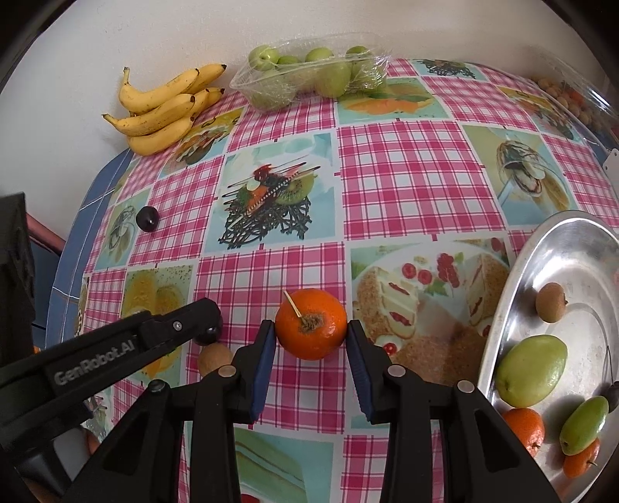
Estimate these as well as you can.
1. So in this shot, is the orange located at (310, 336) right or left of the small brown fruit located at (213, 355)?
Right
2. Quick one: the orange located at (310, 336) narrower than 2 centimetres?
Nope
